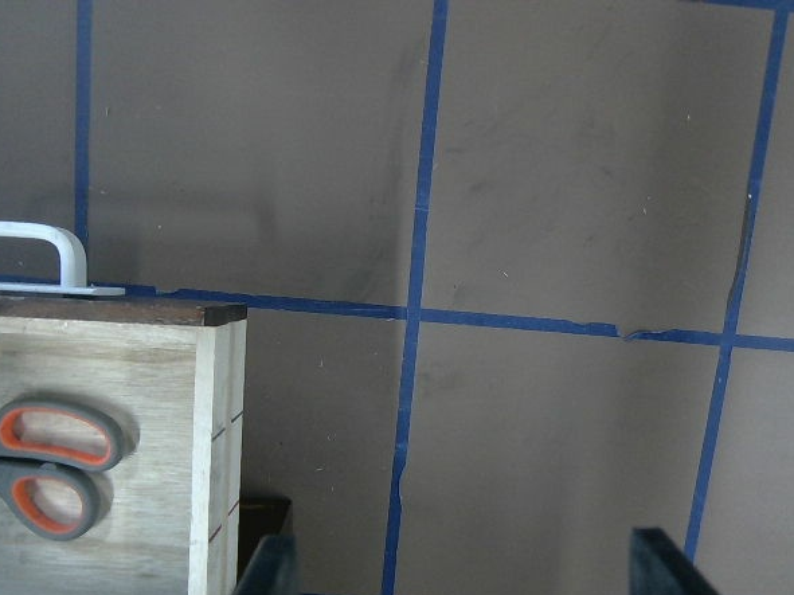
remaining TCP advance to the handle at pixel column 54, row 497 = 18.7 centimeters
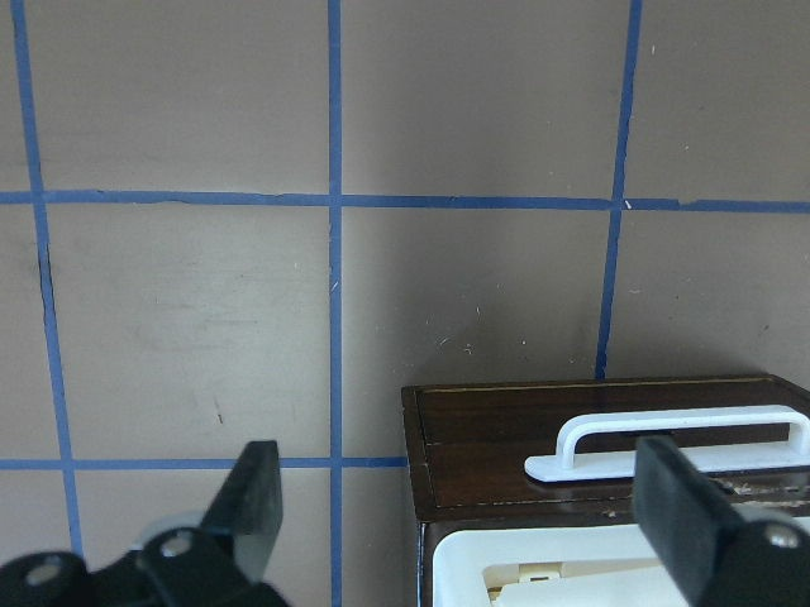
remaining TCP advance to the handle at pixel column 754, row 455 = 24.1 centimeters
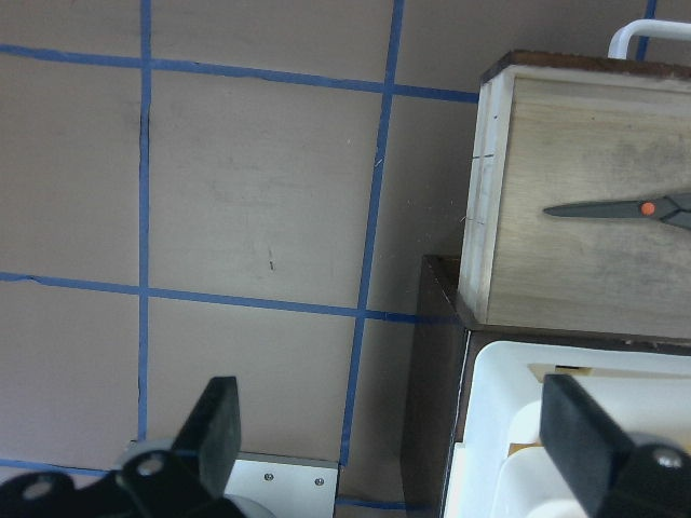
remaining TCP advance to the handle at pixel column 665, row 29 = 23.1 centimeters
